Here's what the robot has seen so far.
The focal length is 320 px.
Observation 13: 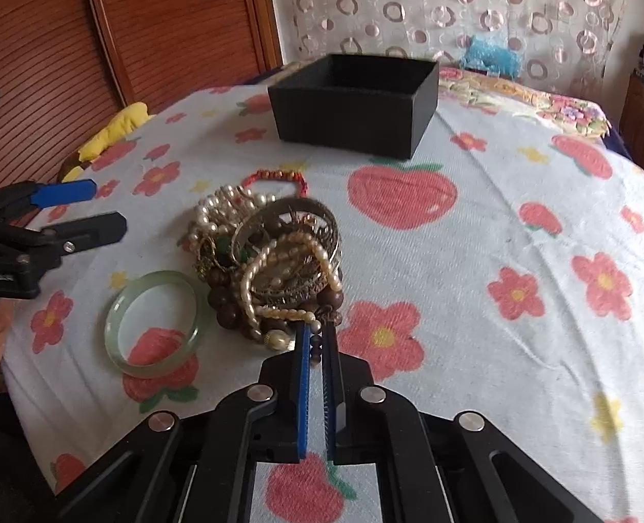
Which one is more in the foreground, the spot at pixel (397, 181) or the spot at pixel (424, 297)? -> In the comparison between the spot at pixel (397, 181) and the spot at pixel (424, 297), the closer to the camera is the spot at pixel (424, 297).
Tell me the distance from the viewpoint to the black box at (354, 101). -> The image puts the black box at (354, 101) at a depth of 21.7 cm.
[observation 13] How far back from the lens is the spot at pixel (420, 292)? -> Looking through the camera, the spot at pixel (420, 292) is about 16.1 cm away.
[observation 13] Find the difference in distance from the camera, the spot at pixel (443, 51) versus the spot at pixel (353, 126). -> Seen from the camera, the spot at pixel (443, 51) lies further off than the spot at pixel (353, 126) by about 135.1 cm.
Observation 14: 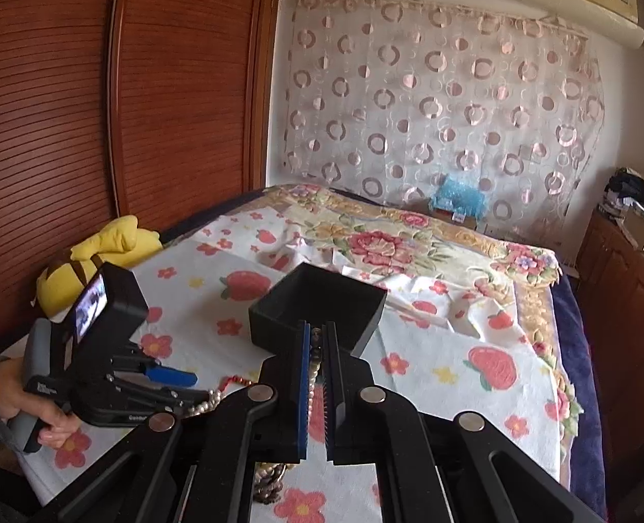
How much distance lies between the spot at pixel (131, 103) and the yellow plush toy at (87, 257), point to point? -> The real-world distance between the spot at pixel (131, 103) and the yellow plush toy at (87, 257) is approximately 52.3 cm.
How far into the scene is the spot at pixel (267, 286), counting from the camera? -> Relative to the camera, the spot at pixel (267, 286) sits at a depth of 48.7 cm.
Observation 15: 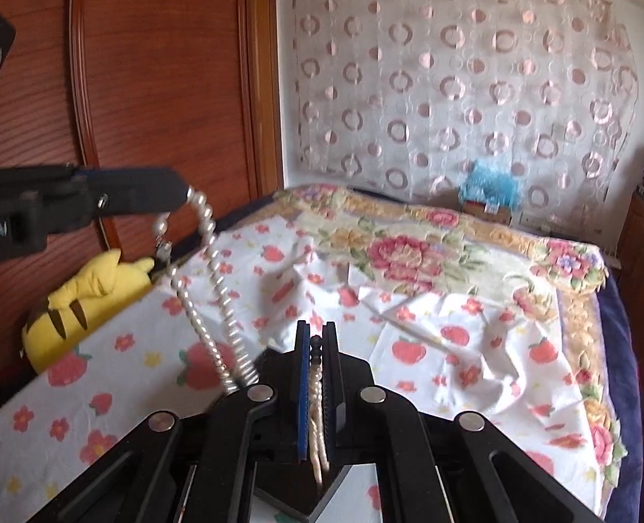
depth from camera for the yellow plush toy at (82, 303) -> Measured from the camera, the yellow plush toy at (82, 303) is 55.6 cm away.
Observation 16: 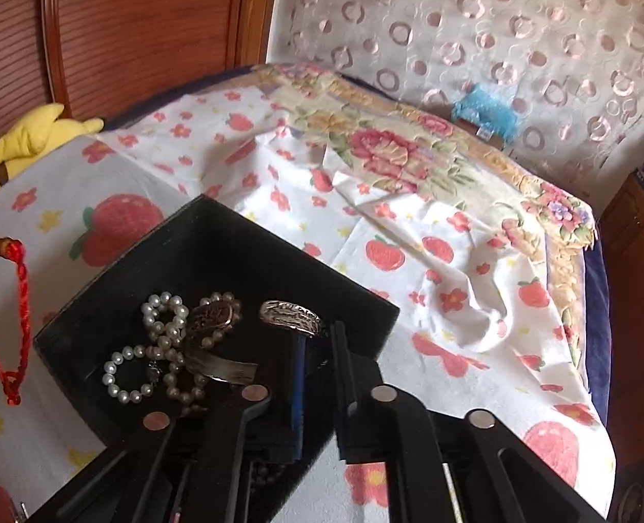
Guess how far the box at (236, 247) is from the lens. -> The box at (236, 247) appears at a camera distance of 17.3 cm.
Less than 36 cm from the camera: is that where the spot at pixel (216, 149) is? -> nope
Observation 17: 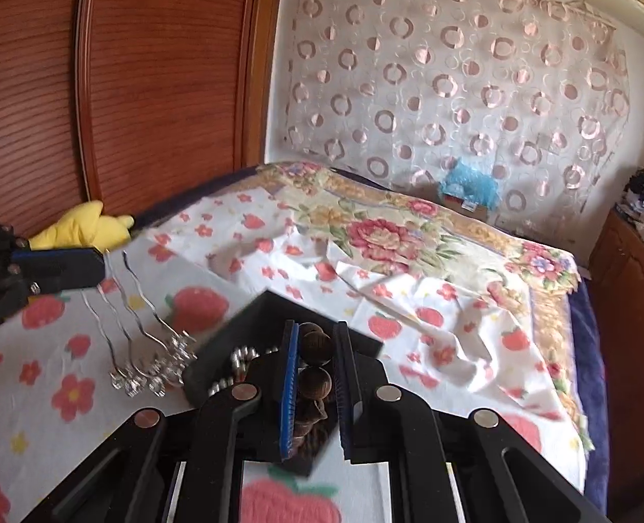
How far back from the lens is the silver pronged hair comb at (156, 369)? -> The silver pronged hair comb at (156, 369) has a depth from the camera of 27.2 cm.
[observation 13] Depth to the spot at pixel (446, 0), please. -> The distance between the lens and the spot at pixel (446, 0) is 131.0 cm.
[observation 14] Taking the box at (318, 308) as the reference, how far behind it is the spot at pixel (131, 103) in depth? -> The extra depth of the spot at pixel (131, 103) over the box at (318, 308) is 33.4 cm.
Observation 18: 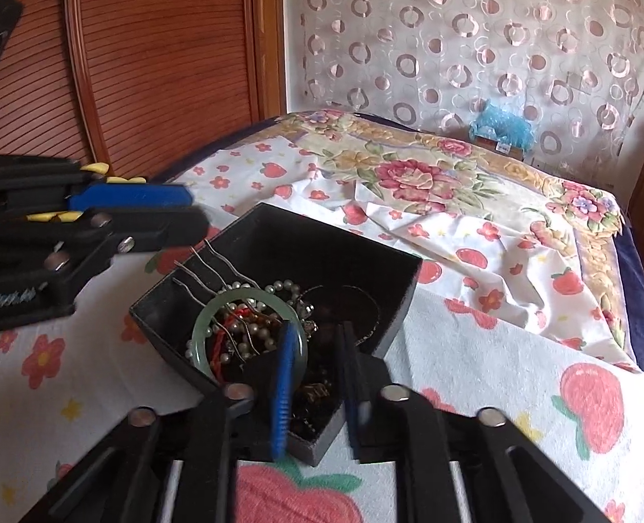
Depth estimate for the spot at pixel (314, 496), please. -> The estimated depth of the spot at pixel (314, 496) from the camera is 13.4 cm.
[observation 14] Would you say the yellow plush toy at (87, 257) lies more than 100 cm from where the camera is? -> nope
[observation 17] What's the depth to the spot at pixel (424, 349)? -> The distance between the camera and the spot at pixel (424, 349) comes out to 66.5 cm.
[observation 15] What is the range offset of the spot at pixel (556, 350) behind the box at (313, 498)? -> Behind the box at (313, 498), at a greater camera distance, sits the spot at pixel (556, 350), by 36.9 cm.
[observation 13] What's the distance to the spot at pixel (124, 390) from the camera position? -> By my estimate, the spot at pixel (124, 390) is 13.8 cm from the camera.
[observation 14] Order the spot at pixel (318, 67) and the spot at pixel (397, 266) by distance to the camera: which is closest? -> Out of the spot at pixel (318, 67) and the spot at pixel (397, 266), closest to the camera is the spot at pixel (397, 266).
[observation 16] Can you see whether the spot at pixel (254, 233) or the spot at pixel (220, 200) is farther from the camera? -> Of the two, the spot at pixel (254, 233) and the spot at pixel (220, 200), the farther is the spot at pixel (220, 200).
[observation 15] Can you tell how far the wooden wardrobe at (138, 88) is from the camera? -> In camera coordinates, the wooden wardrobe at (138, 88) has a depth of 73.8 cm.
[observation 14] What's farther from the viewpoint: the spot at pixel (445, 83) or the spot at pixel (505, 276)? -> In terms of distance to the camera, between the spot at pixel (445, 83) and the spot at pixel (505, 276) the larger belongs to the spot at pixel (445, 83).
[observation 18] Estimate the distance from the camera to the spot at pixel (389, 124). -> From the lens, the spot at pixel (389, 124) is about 126.1 cm away.
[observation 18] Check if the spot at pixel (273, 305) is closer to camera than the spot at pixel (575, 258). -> yep
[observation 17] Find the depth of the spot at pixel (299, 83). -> In camera coordinates, the spot at pixel (299, 83) has a depth of 196.3 cm.
